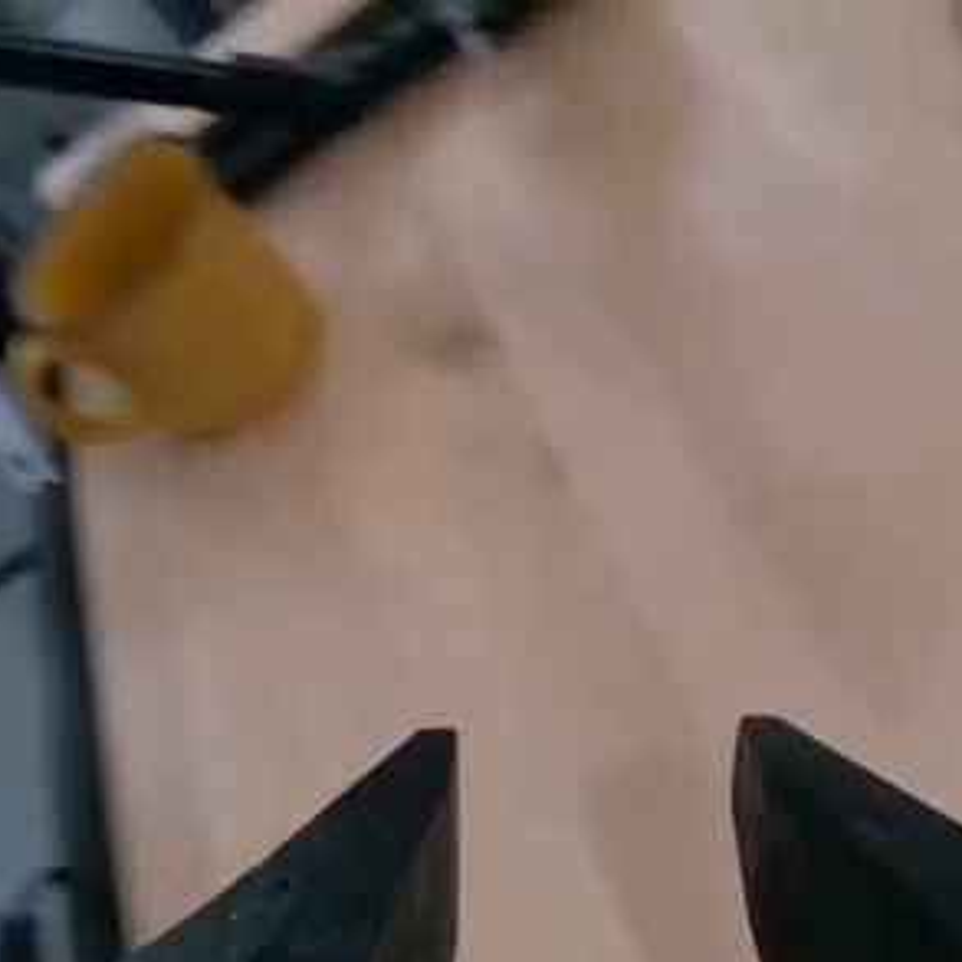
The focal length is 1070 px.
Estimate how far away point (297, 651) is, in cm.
43.8
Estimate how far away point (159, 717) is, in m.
0.46
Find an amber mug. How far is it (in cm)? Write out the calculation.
Position in the image: (159, 293)
Edge pixels: (53, 218), (242, 428)
Apparent size = √((242 - 53)² + (428 - 218)²) = 283 px
Actual size ≈ 12.9 cm
Distance from the camera = focal length × actual size / apparent size = 1070 × 12.9 / 283 = 48.8 cm
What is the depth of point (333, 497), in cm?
46.7
